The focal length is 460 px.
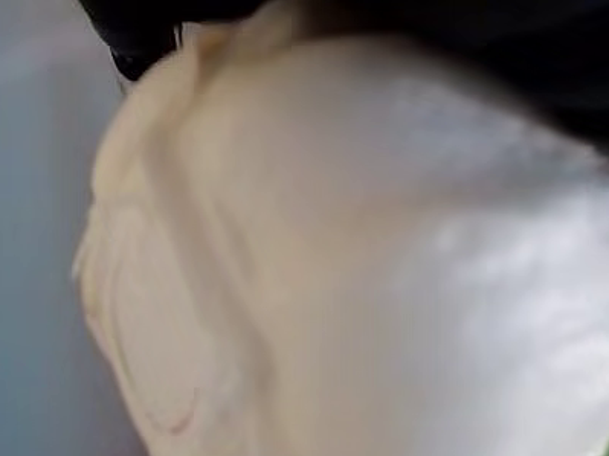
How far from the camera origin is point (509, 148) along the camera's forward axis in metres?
0.065

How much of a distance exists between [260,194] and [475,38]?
3.4 centimetres

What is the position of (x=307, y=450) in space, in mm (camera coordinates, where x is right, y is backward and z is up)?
(1, -68, -34)

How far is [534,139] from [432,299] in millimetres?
27

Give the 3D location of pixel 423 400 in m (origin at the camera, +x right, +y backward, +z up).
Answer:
(0.017, -0.063, -0.025)

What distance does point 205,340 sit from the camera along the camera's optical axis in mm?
71

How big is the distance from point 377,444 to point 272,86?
54mm

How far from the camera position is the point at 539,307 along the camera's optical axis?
0.211ft

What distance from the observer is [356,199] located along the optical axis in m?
0.064

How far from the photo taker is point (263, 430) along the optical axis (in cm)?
7.0

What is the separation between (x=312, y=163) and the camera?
0.214 feet

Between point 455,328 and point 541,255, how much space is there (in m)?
0.016

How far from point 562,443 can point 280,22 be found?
7.9 centimetres

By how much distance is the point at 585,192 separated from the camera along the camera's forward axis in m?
0.066

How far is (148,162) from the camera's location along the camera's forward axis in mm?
76

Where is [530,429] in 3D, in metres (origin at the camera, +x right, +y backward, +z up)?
(0.035, -0.069, -0.031)

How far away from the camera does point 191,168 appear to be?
0.073 m
